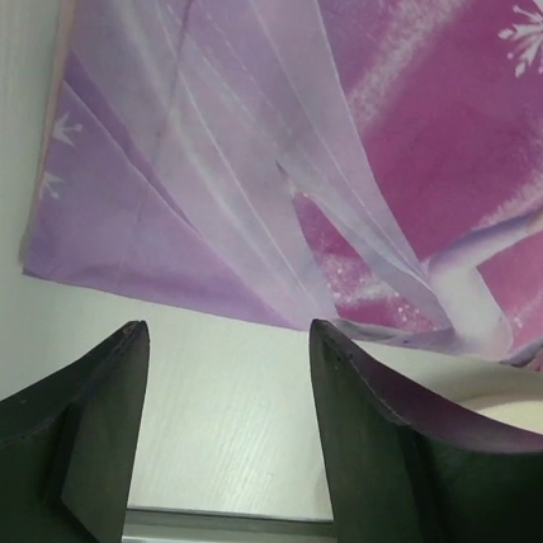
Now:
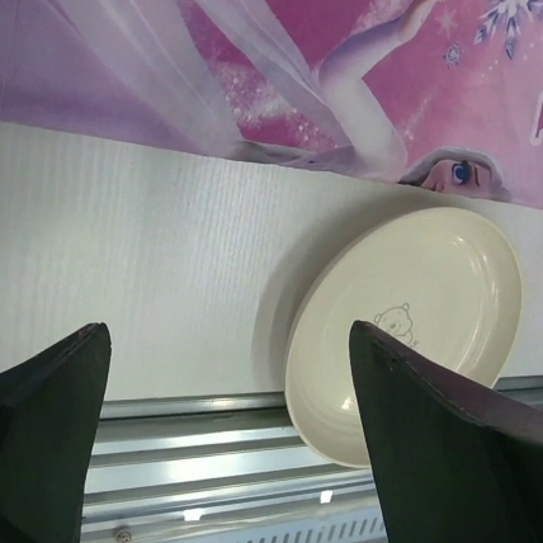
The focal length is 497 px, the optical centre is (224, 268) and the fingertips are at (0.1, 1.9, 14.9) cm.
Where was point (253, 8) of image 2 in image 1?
[369, 204]
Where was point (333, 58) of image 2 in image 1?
[446, 251]
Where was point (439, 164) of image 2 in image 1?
out of view
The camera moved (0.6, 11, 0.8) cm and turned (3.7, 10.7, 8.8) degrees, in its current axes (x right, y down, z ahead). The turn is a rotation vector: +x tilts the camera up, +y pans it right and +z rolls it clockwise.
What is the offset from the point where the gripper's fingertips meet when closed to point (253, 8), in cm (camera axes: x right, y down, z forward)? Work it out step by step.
Same point in image 1: (369, 204)
Lens distortion: small
With the camera's turn undone = (369, 204) rotated by (-3.7, -10.7, -8.8) degrees = (264, 224)
Shift in y = 224 - 8 = 216 px
Pixels from centre = 224 - 268 = -44 px
Depth = (focal length · move down - pixels from centre · move ahead) / shift = (497 · 11 - (-44) · 0.8) / 216 = (5467 - (-35.2)) / 216 = 5502.2 / 216 = 25.5 cm
Right of the camera ≈ 1.5 cm
Down from the camera ≈ -13.5 cm
From the fingertips = (right, down, depth) - fingertips = (1.5, -13.5, 25.5) - (0.1, 1.9, 14.9) = (1.4, -15.4, 10.6) cm
Between the fingers? no
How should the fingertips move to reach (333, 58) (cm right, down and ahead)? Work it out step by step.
Same point in image 1: (446, 251)
Lens distortion: small
With the camera's turn undone = (446, 251) rotated by (-3.7, -10.7, -8.8) degrees = (340, 258)
Shift in y = 258 - 58 = 200 px
Pixels from centre = 258 - 268 = -10 px
Depth = (focal length · move down - pixels from centre · move ahead) / shift = (497 · 11 - (-10) · 0.8) / 200 = (5467 - (-8)) / 200 = 5475 / 200 = 27.4 cm
Right of the camera = (x - centre x) · depth / focal length = (333 - 224) · 27.4 / 497 = 6.0 cm
Down from the camera = (y - centre y) · depth / focal length = (58 - 268) · 27.4 / 497 = -11.6 cm
From the fingertips = (right, down, depth) - fingertips = (6.0, -11.6, 27.4) - (0.1, 1.9, 14.9) = (5.9, -13.5, 12.5) cm
Between the fingers? no
